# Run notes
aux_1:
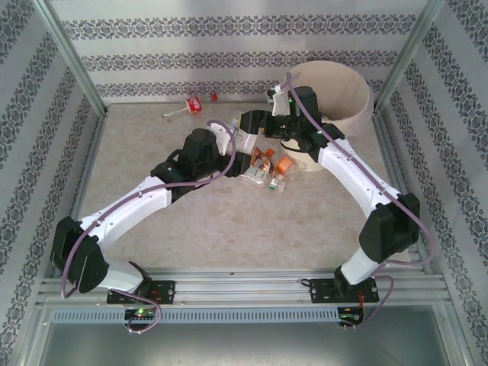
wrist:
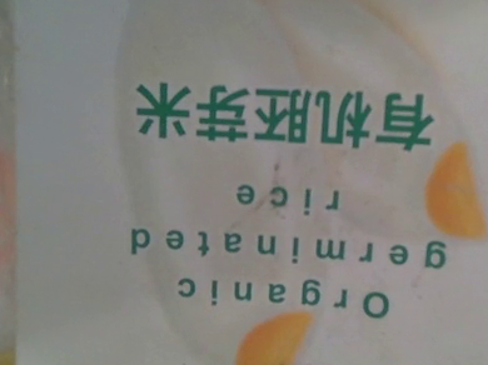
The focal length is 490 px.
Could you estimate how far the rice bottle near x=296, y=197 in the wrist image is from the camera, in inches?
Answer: 2.1 inches.
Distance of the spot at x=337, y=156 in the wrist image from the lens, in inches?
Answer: 2.1 inches.
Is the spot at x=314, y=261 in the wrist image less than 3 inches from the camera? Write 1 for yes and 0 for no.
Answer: 1
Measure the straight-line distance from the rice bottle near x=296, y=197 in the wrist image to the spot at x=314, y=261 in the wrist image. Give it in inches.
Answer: 0.3 inches.
